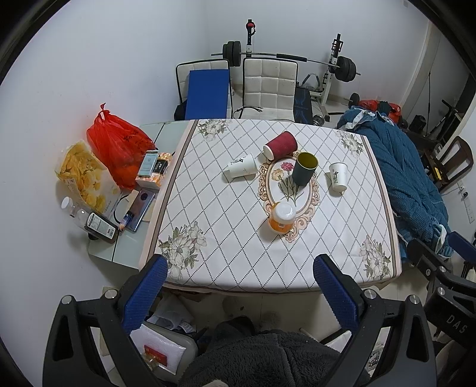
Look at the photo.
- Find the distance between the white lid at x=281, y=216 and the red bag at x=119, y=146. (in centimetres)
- 60.9 cm
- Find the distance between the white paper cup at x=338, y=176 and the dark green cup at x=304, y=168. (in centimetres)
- 15.9 cm
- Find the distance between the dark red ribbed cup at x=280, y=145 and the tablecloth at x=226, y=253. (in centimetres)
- 41.6 cm
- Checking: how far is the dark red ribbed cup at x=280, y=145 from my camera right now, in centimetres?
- 62.8 cm
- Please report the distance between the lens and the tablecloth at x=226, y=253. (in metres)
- 0.520 m
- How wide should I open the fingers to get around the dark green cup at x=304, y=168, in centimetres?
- 6.6 cm
